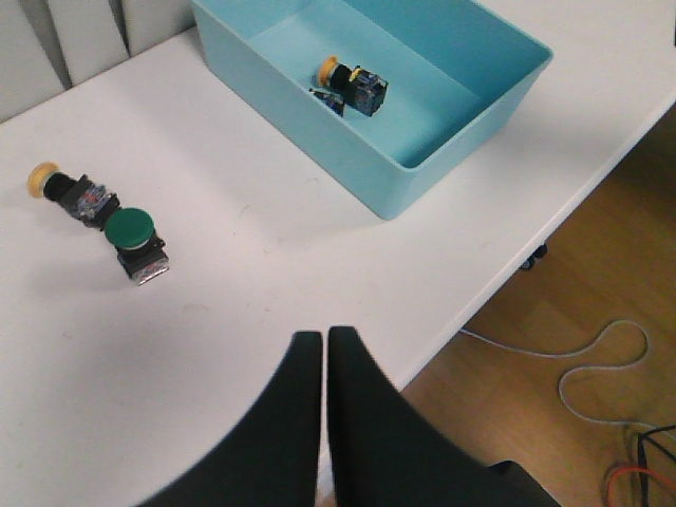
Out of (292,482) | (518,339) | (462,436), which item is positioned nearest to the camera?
(292,482)

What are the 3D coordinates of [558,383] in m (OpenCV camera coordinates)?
(0.558, 0.389, 1.321)

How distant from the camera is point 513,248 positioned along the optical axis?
0.537m

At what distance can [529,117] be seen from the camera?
0.626 metres

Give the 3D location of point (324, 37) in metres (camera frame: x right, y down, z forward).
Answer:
(-0.016, -0.242, 0.653)

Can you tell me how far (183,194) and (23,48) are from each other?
21.0cm

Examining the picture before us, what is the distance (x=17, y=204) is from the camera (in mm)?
509

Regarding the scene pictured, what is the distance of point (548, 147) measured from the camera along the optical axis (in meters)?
0.606

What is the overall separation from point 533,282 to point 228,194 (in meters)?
1.142

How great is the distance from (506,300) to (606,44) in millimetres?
839

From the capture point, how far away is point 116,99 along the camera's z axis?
0.584m

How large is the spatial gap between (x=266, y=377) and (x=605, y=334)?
1.235 metres

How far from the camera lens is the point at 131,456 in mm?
413

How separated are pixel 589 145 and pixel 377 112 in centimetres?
25.4

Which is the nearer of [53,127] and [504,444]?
[53,127]

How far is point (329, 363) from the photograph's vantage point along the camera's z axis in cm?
10.3

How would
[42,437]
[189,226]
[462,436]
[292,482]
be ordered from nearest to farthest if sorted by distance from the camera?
[292,482], [42,437], [189,226], [462,436]

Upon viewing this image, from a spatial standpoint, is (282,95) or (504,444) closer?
(282,95)

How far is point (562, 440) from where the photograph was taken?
49.46 inches

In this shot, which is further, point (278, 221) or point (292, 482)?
point (278, 221)

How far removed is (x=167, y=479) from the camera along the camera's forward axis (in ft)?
1.342

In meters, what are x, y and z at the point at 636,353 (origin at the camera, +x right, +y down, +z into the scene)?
(0.790, 0.326, 1.383)

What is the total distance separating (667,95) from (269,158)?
20.57 inches
